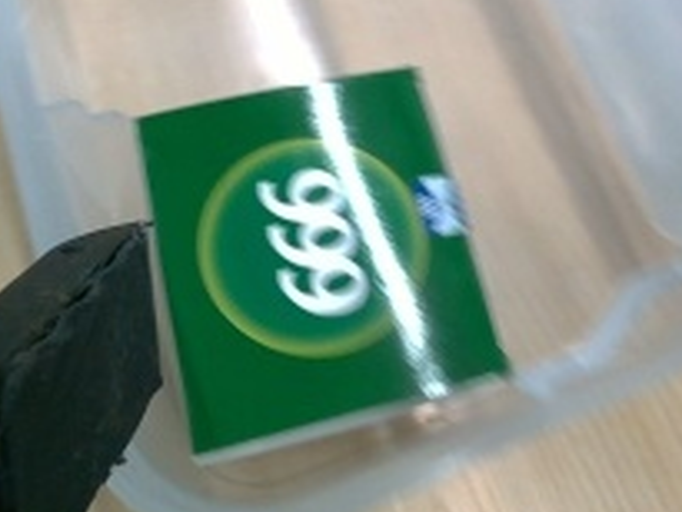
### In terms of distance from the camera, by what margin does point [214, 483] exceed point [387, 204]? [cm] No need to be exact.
5

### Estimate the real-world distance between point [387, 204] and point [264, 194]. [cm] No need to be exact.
3

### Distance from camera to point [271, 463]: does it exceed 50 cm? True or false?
False.

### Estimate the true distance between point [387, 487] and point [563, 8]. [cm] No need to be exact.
21

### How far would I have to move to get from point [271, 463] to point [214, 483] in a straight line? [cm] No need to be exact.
2

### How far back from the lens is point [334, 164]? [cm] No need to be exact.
18

